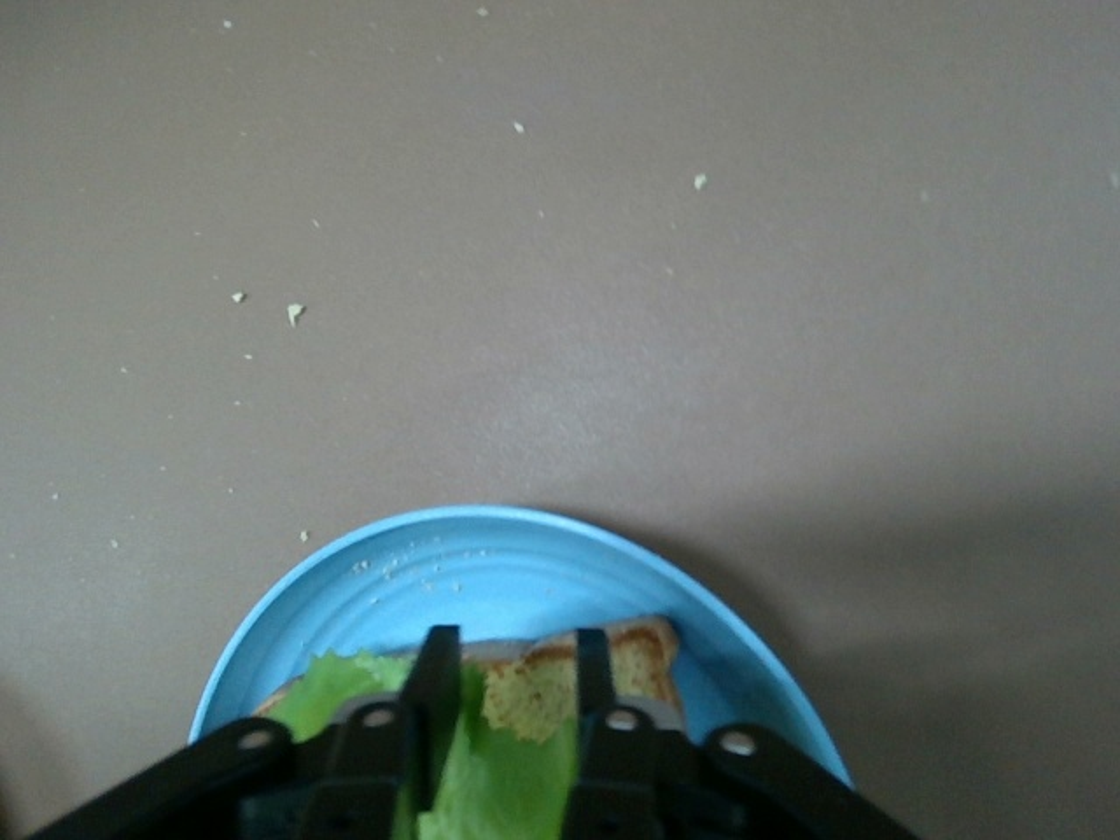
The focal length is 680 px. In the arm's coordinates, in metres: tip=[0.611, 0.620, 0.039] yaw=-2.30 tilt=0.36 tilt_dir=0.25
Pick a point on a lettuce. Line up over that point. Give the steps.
Lettuce: pixel (503, 788)
Spot straight below the gripper: (541, 652)
Error right in the picture ≈ -0.001 m
Error up in the picture ≈ -0.025 m
Picture right, in the arm's axes = (cos(yaw), sin(yaw)) = (cos(-2.30), sin(-2.30)) = (-0.666, -0.746)
Picture up, in the arm's axes = (-sin(yaw), cos(yaw)) = (0.746, -0.666)
Move = error right * picture right + error up * picture up = -0.001 * (-0.666, -0.746) + (-0.025) * (0.746, -0.666) = (-0.018, 0.017) m
New position = tip + move = (0.611, 0.620) + (-0.018, 0.017) = (0.593, 0.637) m
Length of the move = sqrt((-0.018)^2 + 0.017^2) = 0.025 m
Lined up before moving (within 0.02 m)? 0.025 >= 0.02, so no
